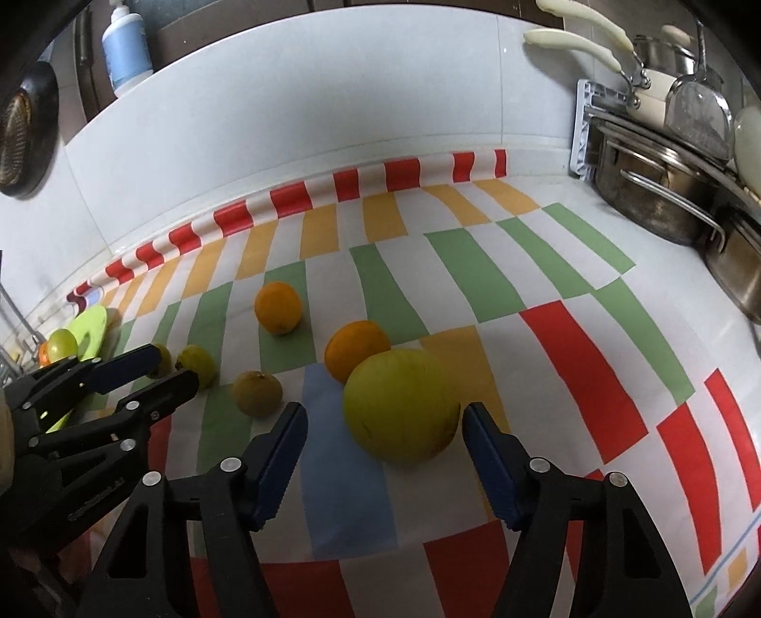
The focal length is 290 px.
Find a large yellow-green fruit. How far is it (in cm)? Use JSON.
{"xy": [400, 404], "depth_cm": 10.4}
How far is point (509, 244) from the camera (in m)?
0.231
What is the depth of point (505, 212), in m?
0.266
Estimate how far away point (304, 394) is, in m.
0.158
